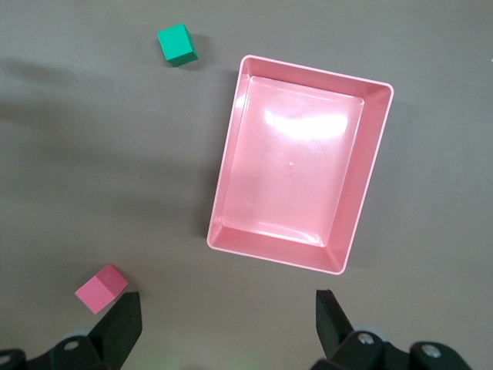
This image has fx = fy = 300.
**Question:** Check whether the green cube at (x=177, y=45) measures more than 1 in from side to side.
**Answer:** Yes

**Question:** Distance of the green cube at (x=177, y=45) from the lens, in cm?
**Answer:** 50.9

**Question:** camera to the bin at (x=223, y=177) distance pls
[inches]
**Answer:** 20.6

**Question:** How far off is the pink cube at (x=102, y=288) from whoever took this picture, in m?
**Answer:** 0.582

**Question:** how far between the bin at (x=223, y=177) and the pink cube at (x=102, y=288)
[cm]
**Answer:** 33.2

